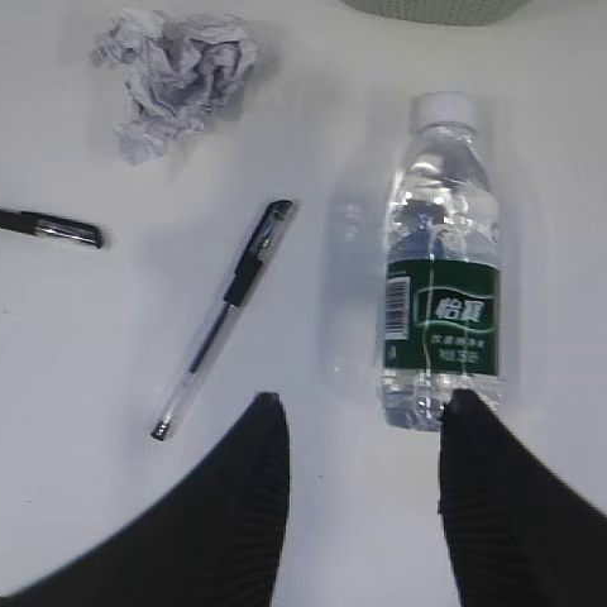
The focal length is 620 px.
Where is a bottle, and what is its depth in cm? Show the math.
Pixel: (443, 218)
Endpoints: (439, 428), (443, 93)
Size in pixels = sqrt((443 - 439)^2 + (428 - 93)^2) = 335 px
Physical size: about 17.6 cm
Depth = focal length * physical size / size in pixels = 620 * 17.6 / 335 = 32.6 cm
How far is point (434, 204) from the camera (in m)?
0.32
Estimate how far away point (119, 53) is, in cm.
33.3
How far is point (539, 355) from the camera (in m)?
0.35
